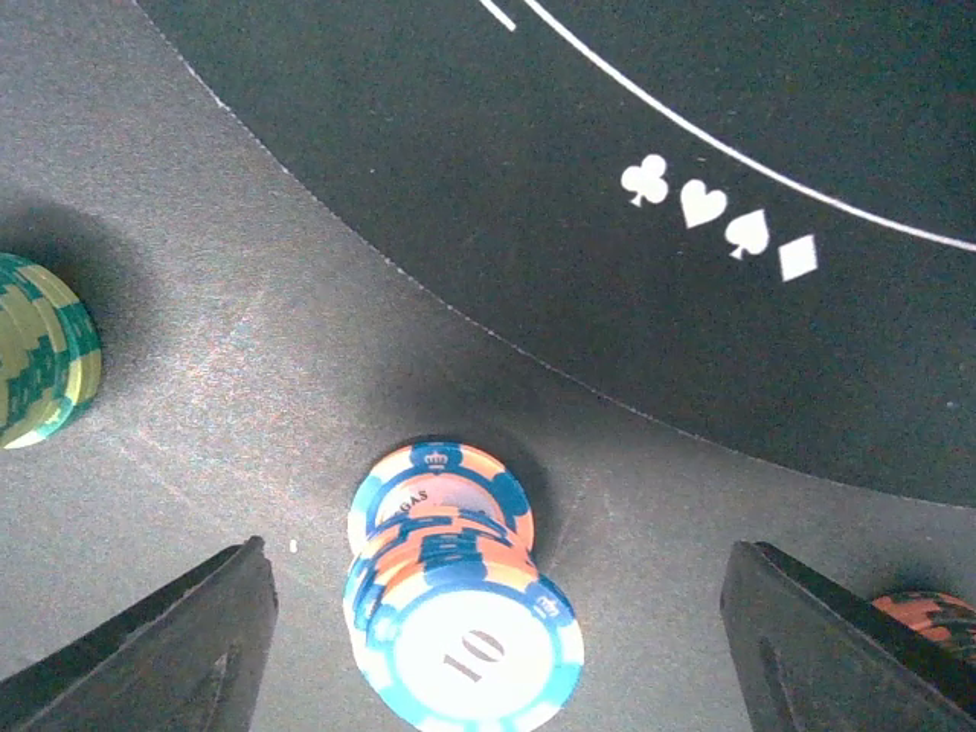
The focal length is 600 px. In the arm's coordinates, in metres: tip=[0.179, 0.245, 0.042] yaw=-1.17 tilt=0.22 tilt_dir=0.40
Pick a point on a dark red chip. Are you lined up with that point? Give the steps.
Dark red chip: pixel (931, 609)
Where the gripper would land: (498, 553)
Error right in the picture: about 0.093 m
Error up in the picture: about -0.025 m
Picture right, in the arm's axes = (cos(yaw), sin(yaw)) = (cos(-1.17), sin(-1.17)) = (0.390, -0.921)
Picture up, in the arm's axes = (-sin(yaw), cos(yaw)) = (0.921, 0.390)
Move = error right * picture right + error up * picture up = 0.093 * (0.390, -0.921) + (-0.025) * (0.921, 0.390) = (0.013, -0.095) m
Target = tip + move = (0.179, 0.245) + (0.013, -0.095) = (0.192, 0.150) m
Distance to move = sqrt(0.013^2 + (-0.095)^2) = 0.096 m
Lined up (within 0.02 m)? 0.096 >= 0.02, so no
